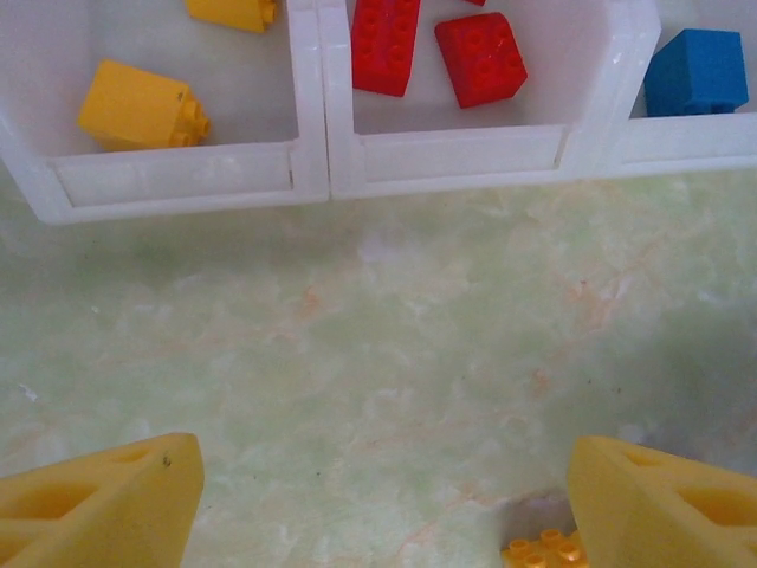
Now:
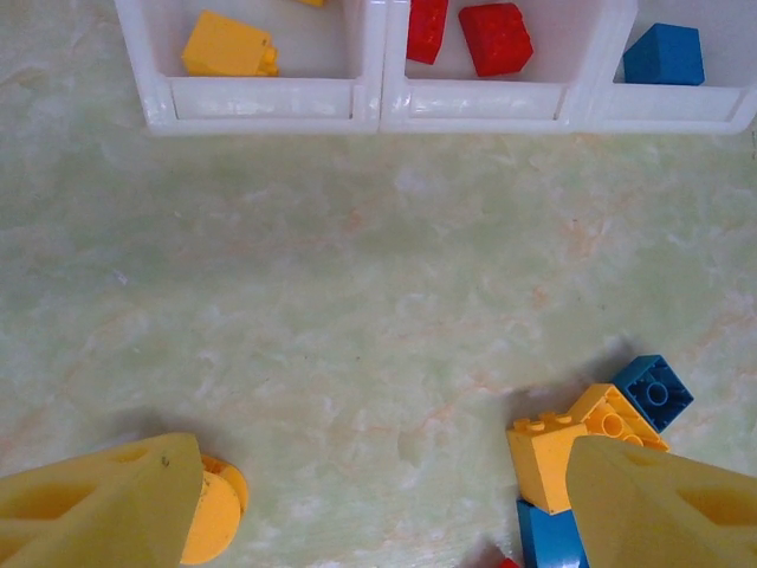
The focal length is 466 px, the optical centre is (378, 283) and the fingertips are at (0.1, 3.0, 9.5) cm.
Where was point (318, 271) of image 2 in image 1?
[268, 369]
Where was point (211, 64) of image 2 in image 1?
[114, 131]
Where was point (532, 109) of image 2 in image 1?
[525, 158]
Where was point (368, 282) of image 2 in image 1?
[329, 378]
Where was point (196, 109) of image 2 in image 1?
[96, 192]
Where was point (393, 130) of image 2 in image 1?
[348, 196]
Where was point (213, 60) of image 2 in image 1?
[116, 126]
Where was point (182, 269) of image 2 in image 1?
[103, 377]
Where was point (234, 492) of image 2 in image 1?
out of view
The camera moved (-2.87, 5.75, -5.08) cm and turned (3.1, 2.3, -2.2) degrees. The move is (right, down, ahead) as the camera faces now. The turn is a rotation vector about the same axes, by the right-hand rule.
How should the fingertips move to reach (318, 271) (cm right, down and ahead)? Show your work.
Match in image 1: (268, 369)
Lens distortion: small
With the camera's turn undone = (268, 369) rotated by (-3.1, -2.3, 2.2) degrees = (243, 392)
Parallax in y = 392 − 271 = 121 px
Pixels from centre = 392 − 283 = 109 px
Depth = (focal length × move down − pixels from centre × move ahead) ÷ parallax = (466 × 5.75 − 109 × (-5.08)) ÷ 121 = (2679.5 − (-553.72)) ÷ 121 = 3233.22 ÷ 121 = 26.7 cm
Right of the camera = (x − centre x) × depth ÷ focal length = (318 − 378) × 26.7 ÷ 466 = -3.4 cm
Down from the camera = (y − centre y) × depth ÷ focal length = (271 − 283) × 26.7 ÷ 466 = -0.7 cm
Offset = (right, down, depth) − fingertips = (-3.4, -0.7, 26.7) − (0.1, 3.0, 9.5) = (-3.5, -3.7, 17.2) cm
Between the fingers? no
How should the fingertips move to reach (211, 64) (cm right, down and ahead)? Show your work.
Match in image 1: (114, 131)
Lens distortion: small
With the camera's turn undone = (114, 131) rotated by (-3.1, -2.3, 2.2) degrees = (99, 145)
Parallax in x = 99 − 211 = -112 px
Pixels from centre = 99 − 378 = -279 px
Depth = (focal length × move right − pixels from centre × move ahead) ÷ parallax = (466 × (-2.87) − (-279) × (-5.08)) ÷ (-112) = (-1337.42 − 1417.32) ÷ (-112) = -2754.74 ÷ (-112) = 24.6 cm
Right of the camera ≈ -8.9 cm
Down from the camera ≈ -11.7 cm
Offset = (right, down, depth) − fingertips = (-8.9, -11.7, 24.6) − (0.1, 3.0, 9.5) = (-9.0, -14.7, 15.1) cm
Between the fingers? no
